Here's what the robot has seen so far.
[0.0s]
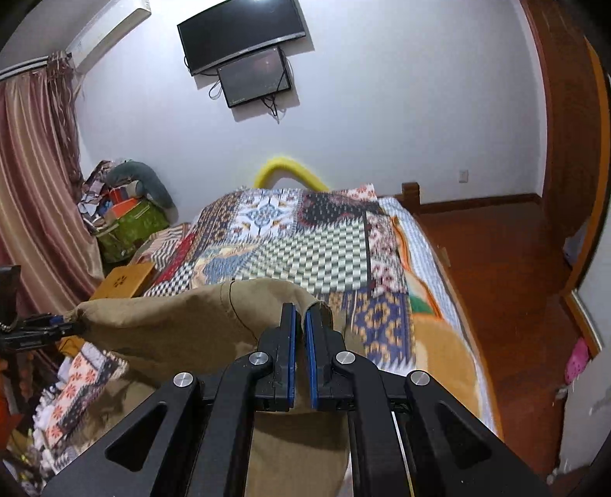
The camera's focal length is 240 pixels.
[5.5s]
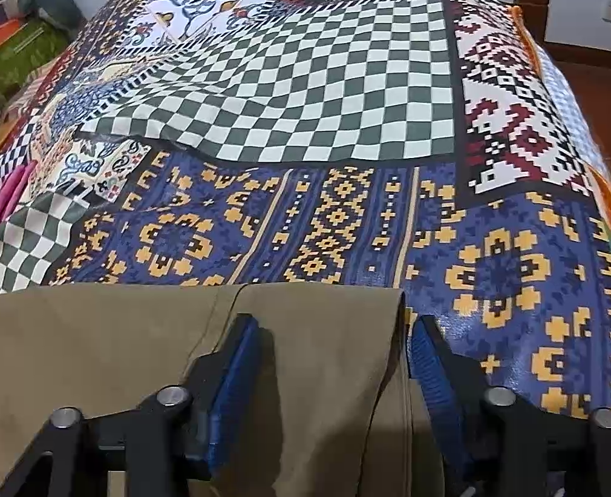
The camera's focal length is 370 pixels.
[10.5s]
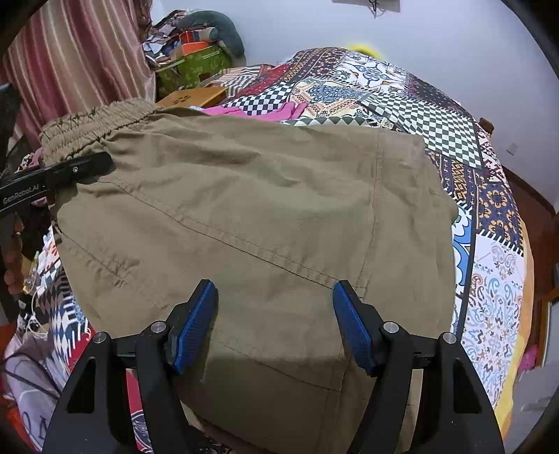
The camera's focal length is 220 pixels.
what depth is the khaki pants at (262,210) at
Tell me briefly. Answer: That's 152 millimetres.
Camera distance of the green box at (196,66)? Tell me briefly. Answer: That's 1081 millimetres.
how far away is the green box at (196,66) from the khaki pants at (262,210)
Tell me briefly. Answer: My estimate is 1531 millimetres.
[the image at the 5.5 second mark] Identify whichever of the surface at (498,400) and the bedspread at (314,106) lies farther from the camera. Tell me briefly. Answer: Farther: the bedspread at (314,106)
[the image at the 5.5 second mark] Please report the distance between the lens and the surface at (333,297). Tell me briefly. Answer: Depth: 122 millimetres.
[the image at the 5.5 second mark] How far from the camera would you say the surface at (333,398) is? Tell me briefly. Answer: Somewhere near 104 millimetres.
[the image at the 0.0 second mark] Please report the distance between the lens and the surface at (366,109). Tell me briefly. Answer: Around 1208 millimetres.
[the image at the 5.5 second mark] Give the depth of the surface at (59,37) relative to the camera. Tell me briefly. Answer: Depth: 1176 millimetres.
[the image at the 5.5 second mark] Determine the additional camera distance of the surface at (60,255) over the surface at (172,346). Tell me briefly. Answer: Approximately 67 millimetres.
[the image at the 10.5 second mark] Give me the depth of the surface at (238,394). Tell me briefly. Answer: Looks like 83 millimetres.
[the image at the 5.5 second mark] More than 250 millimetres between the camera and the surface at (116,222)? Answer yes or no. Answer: No.
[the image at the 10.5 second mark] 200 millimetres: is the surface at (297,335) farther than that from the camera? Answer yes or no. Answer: No.
